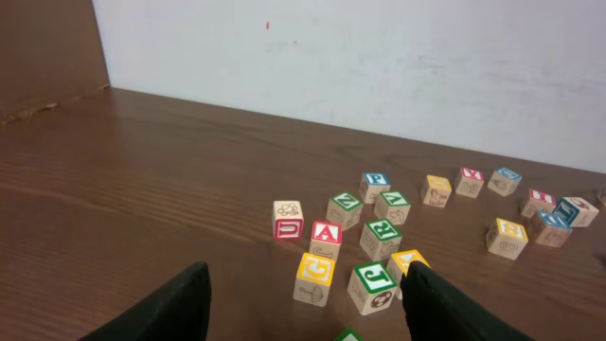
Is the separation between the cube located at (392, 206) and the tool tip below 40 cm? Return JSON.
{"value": true}
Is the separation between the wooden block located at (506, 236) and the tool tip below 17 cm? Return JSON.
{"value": false}
